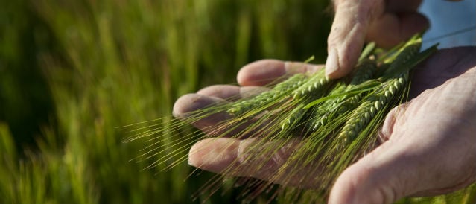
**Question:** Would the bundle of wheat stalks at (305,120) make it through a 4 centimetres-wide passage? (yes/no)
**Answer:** No

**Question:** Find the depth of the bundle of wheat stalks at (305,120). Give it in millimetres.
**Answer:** Estimated at 539 millimetres.

